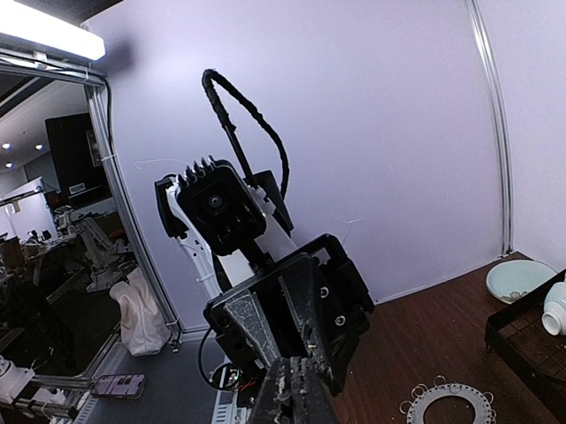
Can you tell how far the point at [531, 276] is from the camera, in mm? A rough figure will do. ~558 millimetres.
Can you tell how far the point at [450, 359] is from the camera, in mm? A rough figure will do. ~460 millimetres.
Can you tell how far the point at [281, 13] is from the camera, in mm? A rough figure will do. ~587 millimetres.
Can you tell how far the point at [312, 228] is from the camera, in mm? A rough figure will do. ~724 millimetres.
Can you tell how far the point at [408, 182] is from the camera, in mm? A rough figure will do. ~702 millimetres.
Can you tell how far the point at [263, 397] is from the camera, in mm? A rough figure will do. ~67 millimetres.
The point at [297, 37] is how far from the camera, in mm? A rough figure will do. ~604 millimetres.
